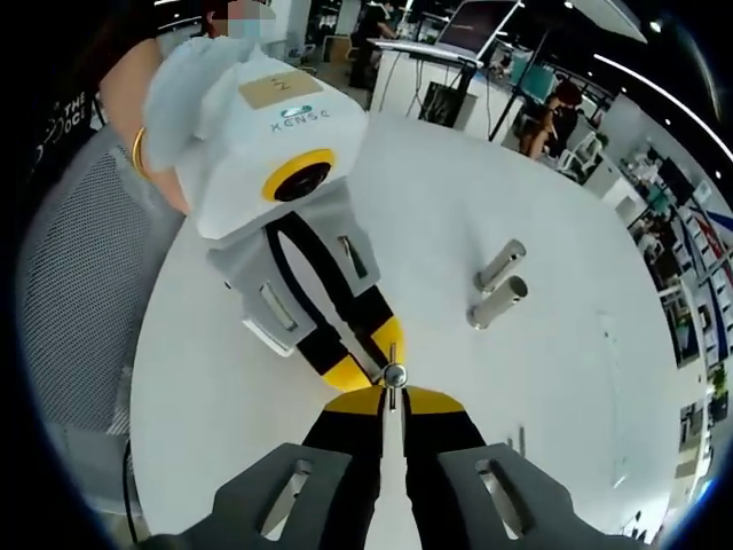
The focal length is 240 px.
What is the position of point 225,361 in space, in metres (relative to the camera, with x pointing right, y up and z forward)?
(-0.122, -0.063, 0.154)

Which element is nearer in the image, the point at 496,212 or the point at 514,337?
the point at 514,337

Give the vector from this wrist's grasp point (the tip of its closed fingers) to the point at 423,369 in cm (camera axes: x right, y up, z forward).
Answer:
(2.9, -1.0, 5.9)

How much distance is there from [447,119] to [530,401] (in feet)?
2.79

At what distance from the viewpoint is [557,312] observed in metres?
0.24

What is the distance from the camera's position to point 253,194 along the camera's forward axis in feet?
0.21

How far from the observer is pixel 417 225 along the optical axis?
26.5 centimetres

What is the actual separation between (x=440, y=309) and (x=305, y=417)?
14.6 cm

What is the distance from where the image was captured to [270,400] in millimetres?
149

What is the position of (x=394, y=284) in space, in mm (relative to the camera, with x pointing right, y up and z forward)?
(12, -4, 219)

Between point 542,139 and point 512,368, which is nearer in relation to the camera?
point 512,368

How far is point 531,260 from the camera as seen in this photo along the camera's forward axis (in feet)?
0.92

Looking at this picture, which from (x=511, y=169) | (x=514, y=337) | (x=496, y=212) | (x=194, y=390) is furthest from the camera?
(x=511, y=169)

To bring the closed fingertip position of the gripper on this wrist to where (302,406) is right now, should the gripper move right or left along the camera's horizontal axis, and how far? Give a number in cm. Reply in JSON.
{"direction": "left", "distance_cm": 6.1}

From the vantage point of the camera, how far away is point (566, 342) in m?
0.23

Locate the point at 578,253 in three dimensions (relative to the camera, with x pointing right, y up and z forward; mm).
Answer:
(352, 48, 327)

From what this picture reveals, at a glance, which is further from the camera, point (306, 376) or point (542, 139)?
point (542, 139)

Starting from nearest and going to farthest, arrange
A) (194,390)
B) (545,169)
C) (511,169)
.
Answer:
(194,390) → (511,169) → (545,169)

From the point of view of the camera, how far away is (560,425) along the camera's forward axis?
0.558 feet

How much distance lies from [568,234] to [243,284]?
1.600 ft

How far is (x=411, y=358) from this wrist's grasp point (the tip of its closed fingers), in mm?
65

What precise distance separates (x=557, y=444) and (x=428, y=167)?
40.0 centimetres

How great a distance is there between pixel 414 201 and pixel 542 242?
20.9 centimetres

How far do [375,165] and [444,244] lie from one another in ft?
0.50

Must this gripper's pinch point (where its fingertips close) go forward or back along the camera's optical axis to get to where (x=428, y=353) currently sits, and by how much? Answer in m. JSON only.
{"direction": "forward", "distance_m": 0.067}

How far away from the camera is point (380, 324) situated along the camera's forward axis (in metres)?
0.14

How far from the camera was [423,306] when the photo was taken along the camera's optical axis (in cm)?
21.4
